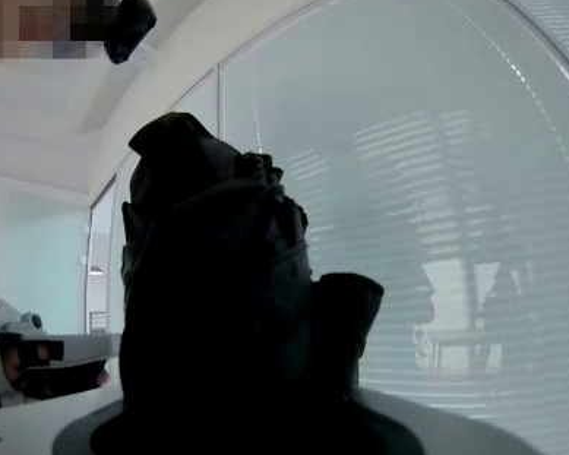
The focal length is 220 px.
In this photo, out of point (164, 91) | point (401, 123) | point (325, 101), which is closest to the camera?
point (401, 123)

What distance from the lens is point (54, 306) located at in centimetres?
139.0

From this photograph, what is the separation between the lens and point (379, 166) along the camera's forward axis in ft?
1.690

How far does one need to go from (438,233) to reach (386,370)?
1.003ft

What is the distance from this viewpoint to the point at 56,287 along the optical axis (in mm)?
1454

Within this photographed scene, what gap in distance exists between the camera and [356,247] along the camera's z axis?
1.645ft

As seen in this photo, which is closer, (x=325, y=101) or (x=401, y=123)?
(x=401, y=123)

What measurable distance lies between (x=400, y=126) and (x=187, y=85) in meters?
1.165

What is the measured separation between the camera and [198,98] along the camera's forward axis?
104.3cm

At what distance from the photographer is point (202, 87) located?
105.1cm

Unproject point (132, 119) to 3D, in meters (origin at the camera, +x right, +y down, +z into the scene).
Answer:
(-1.179, -0.933, 1.500)

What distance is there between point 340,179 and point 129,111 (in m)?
2.007

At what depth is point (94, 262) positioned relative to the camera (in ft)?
5.843

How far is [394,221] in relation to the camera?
1.550 feet

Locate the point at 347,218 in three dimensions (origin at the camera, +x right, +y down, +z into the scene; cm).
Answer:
(14.9, -2.3, 52.9)

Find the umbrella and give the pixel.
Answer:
(218, 315)

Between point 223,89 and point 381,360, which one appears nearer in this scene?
point 381,360

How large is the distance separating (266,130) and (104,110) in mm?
2351
